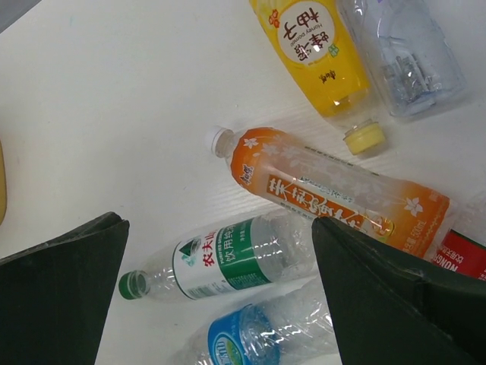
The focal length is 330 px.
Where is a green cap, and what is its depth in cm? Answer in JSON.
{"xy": [133, 287], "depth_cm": 37.6}
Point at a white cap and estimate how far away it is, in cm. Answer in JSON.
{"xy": [213, 133], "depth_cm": 32.8}
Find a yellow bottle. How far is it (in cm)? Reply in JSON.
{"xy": [303, 26], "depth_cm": 27.2}
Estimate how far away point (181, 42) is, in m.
0.411
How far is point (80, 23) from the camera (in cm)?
50.9
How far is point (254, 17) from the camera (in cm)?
36.2
